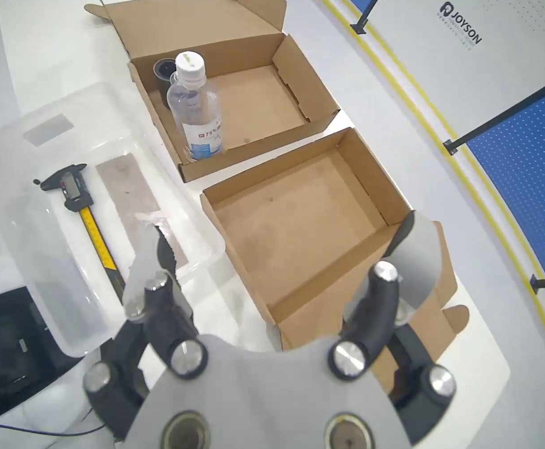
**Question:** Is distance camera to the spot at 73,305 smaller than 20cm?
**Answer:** No.

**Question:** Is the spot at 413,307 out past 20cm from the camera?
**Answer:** No.

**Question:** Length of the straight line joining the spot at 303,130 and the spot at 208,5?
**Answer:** 40.5cm.

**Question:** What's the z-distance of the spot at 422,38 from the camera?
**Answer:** 162.0cm.

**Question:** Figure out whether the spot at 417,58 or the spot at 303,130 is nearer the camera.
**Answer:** The spot at 303,130.

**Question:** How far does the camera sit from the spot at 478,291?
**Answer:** 151.8cm.

